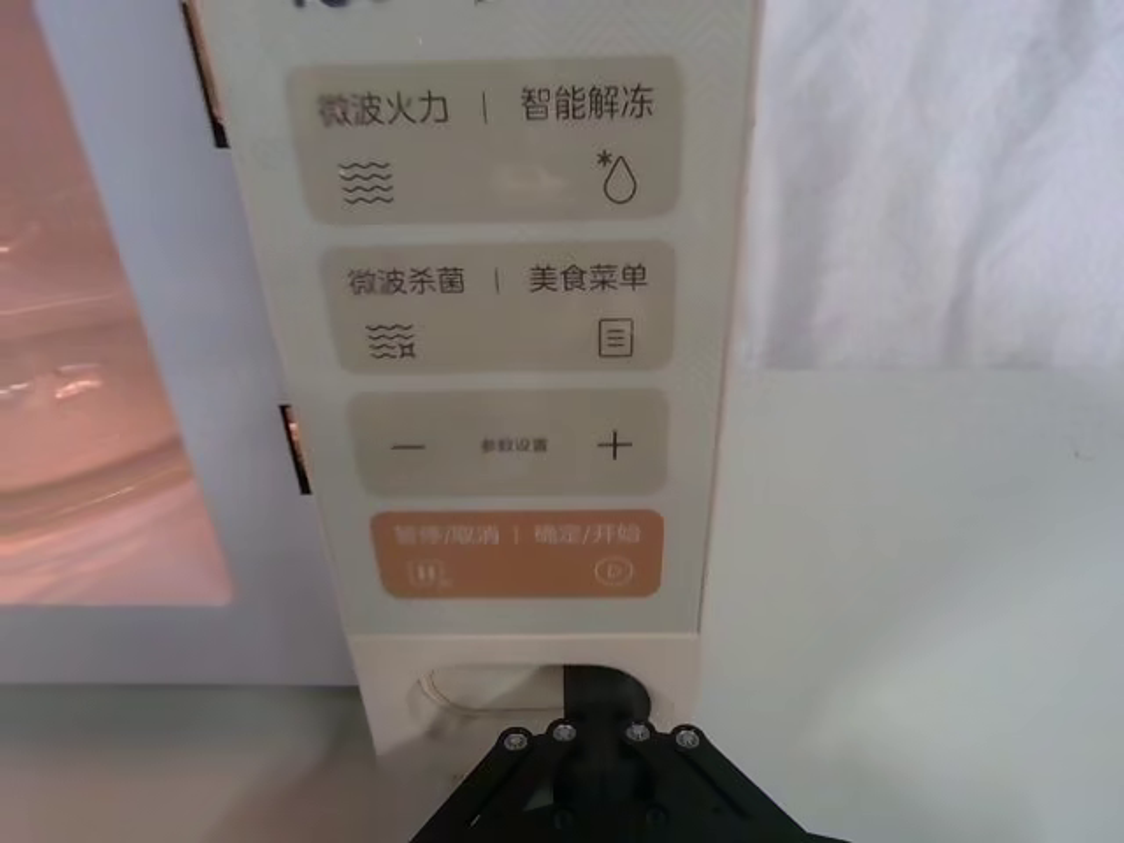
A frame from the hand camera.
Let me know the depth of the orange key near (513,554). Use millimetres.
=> ~142 millimetres.
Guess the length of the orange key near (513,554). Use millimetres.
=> ~59 millimetres.
